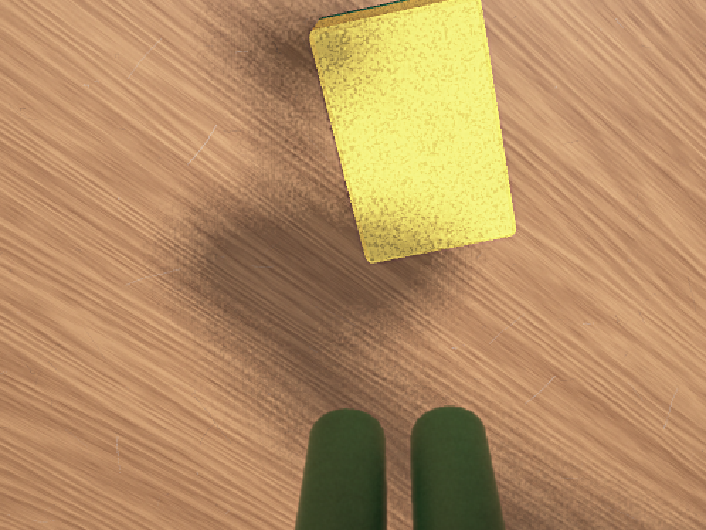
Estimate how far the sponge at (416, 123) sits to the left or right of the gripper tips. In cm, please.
right: 1 cm
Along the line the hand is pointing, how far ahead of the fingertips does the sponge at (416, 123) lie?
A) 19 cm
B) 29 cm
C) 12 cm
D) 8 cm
A) 19 cm
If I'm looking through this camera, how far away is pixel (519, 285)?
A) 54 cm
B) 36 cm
B) 36 cm
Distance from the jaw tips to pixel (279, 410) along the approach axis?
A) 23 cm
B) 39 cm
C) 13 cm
A) 23 cm
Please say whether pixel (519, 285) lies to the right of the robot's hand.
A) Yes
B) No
A) Yes
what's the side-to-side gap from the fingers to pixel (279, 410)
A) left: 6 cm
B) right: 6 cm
A) left: 6 cm
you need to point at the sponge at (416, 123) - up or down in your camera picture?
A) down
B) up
B) up
